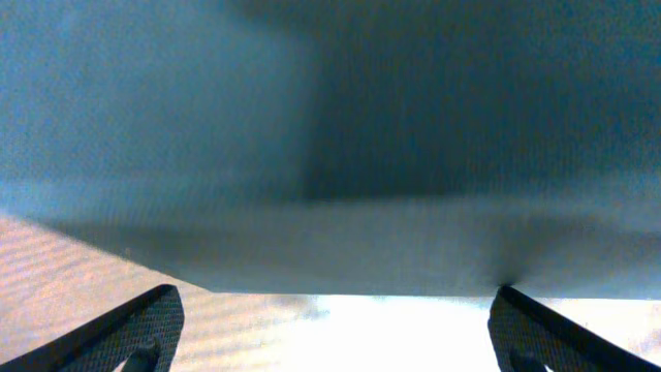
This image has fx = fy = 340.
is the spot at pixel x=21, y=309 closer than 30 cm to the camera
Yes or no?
yes
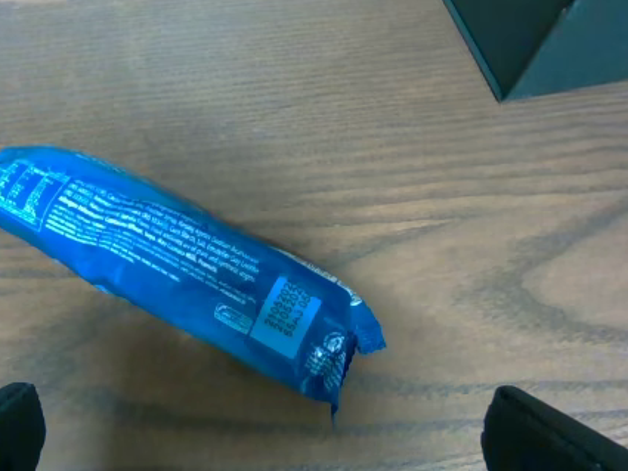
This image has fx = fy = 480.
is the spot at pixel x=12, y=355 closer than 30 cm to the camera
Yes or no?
yes
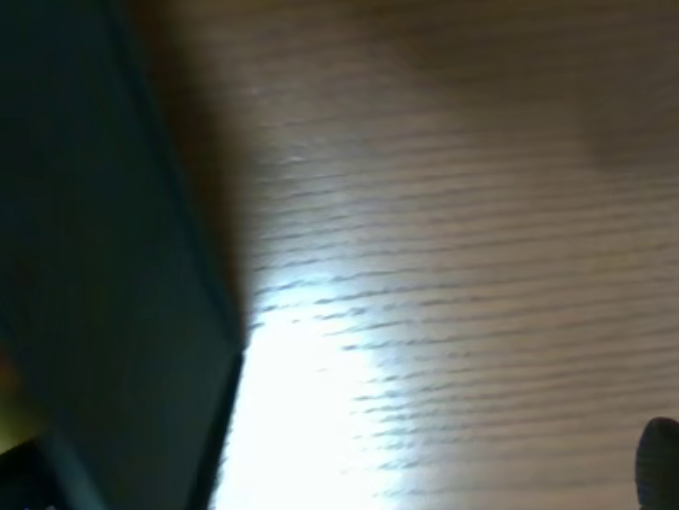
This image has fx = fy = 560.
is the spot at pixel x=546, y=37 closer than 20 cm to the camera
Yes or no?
yes
